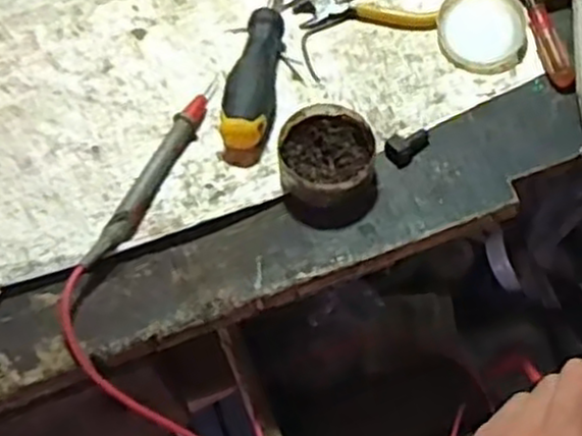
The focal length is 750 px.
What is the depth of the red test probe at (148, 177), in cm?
42.5
